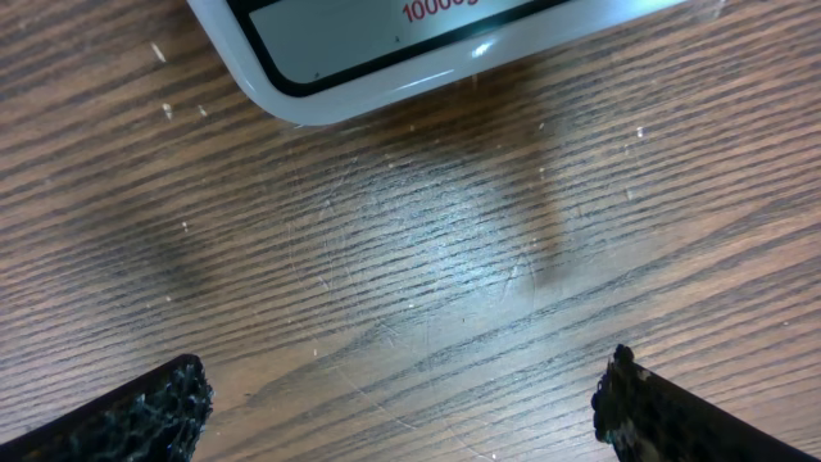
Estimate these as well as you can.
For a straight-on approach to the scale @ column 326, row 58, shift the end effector 1 cm to the left and 7 cm up.
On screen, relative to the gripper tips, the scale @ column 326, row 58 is higher.
